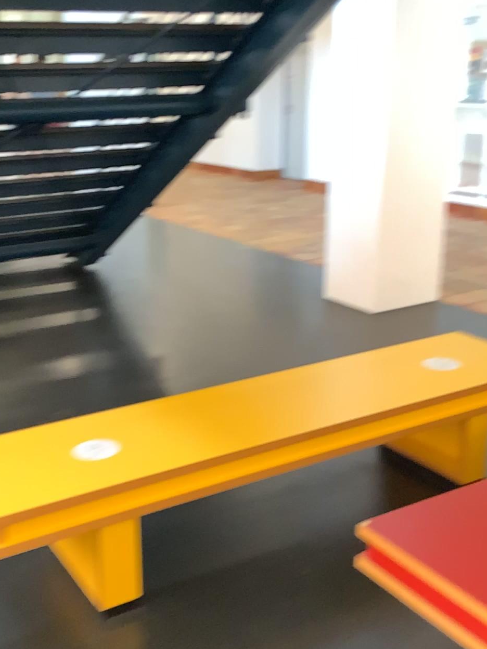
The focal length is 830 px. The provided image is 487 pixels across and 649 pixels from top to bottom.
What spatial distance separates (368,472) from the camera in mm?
3387

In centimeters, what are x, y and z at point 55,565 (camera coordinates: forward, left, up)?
(270, 62, -80)

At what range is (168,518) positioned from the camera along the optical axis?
2.89 metres

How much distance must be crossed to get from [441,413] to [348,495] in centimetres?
48

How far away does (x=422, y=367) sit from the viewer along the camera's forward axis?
3320 mm

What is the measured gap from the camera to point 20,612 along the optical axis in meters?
2.46

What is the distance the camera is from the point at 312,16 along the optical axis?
3884 millimetres

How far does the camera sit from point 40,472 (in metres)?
2.37

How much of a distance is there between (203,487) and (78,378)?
6.59 feet

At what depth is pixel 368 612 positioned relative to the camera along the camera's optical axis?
2.51 metres

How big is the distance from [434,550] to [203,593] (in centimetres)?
86

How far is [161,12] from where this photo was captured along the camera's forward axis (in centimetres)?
389

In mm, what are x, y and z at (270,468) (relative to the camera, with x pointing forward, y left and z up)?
(2598, -83, -452)

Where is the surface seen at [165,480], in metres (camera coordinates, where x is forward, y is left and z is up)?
(2.44, 0.23, -0.46)

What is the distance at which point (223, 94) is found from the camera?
468 centimetres
